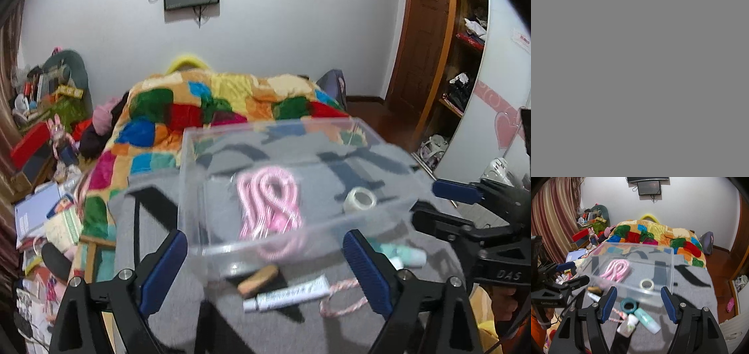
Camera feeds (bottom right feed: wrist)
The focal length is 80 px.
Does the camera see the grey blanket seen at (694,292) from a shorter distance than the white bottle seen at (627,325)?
no
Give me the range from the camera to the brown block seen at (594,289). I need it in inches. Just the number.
8.4
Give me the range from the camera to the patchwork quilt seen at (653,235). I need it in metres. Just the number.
0.758
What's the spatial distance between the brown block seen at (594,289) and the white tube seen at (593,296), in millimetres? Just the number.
23
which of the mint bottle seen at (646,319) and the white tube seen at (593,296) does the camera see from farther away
white tube
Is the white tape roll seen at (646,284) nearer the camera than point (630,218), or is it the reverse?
white tape roll seen at (646,284)
